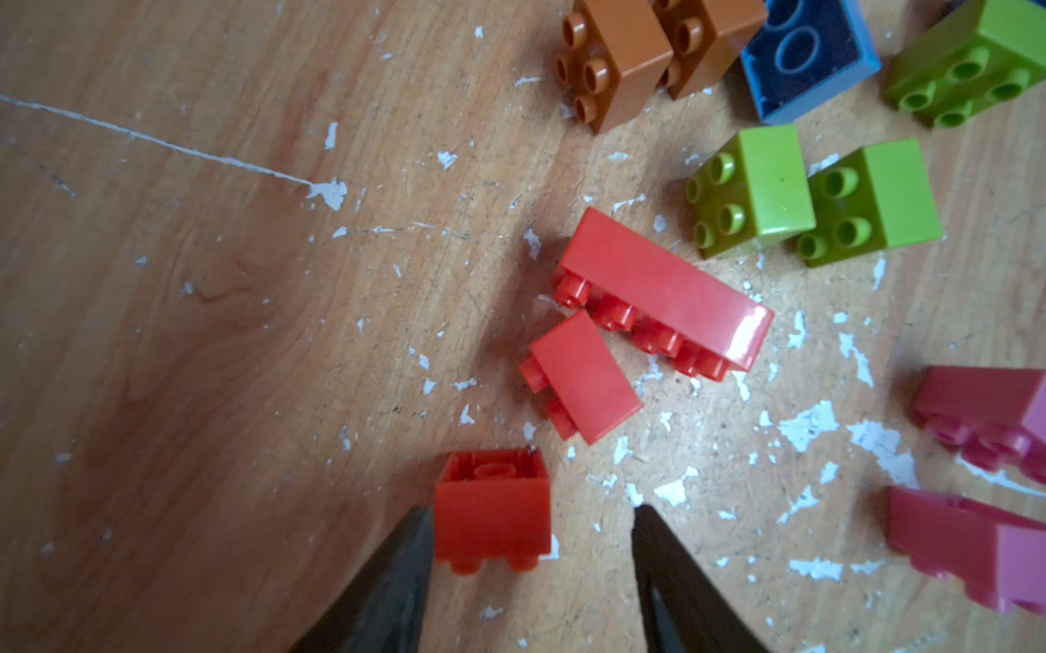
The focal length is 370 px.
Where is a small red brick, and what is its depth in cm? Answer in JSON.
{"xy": [493, 508], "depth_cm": 9.9}
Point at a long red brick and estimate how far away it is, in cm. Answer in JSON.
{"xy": [663, 287], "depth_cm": 11.0}
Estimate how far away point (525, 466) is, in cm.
12.0
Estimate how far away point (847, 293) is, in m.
0.144
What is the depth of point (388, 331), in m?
0.131
